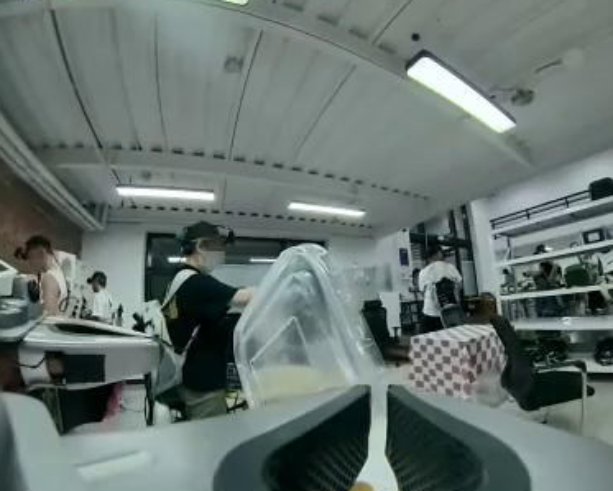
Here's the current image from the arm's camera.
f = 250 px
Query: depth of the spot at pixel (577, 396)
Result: 70.8 cm
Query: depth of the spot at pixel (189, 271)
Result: 126.8 cm
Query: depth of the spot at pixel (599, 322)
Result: 130.8 cm
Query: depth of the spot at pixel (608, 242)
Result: 124.9 cm
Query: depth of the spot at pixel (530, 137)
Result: 212.5 cm
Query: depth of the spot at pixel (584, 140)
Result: 175.1 cm
